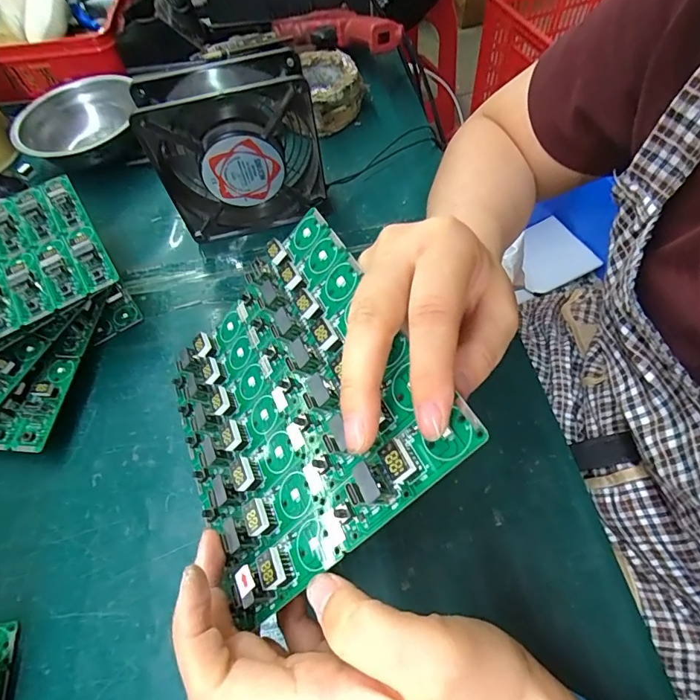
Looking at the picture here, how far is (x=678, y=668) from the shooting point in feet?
1.002

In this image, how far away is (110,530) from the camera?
27.0 cm

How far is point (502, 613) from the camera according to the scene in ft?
0.769

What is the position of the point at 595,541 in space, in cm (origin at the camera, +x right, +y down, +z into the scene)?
(13.9, 10.9, 24.8)

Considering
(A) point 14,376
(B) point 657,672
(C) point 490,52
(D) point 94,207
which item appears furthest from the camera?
(C) point 490,52

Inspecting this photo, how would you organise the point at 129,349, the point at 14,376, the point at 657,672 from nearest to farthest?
the point at 657,672, the point at 14,376, the point at 129,349

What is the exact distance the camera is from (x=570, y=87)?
270 mm

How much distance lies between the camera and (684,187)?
8.67 inches

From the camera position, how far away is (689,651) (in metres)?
0.308

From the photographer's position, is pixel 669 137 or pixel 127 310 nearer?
pixel 669 137

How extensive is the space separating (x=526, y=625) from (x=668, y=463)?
114 mm

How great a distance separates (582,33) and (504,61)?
1303 millimetres

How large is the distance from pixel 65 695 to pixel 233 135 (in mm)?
346

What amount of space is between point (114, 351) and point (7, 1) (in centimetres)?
37.4

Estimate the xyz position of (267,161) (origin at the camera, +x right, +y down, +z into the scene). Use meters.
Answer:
(-0.062, -0.141, 0.324)

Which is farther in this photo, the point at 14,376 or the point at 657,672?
the point at 14,376

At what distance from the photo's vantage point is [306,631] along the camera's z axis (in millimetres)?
191

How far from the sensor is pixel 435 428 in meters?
0.143

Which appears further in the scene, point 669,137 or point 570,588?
point 570,588

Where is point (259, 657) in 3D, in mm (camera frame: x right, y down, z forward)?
(-32, 108, 154)

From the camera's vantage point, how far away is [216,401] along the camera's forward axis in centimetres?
21.8

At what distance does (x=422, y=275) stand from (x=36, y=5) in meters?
0.531

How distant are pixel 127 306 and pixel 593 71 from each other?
0.355m
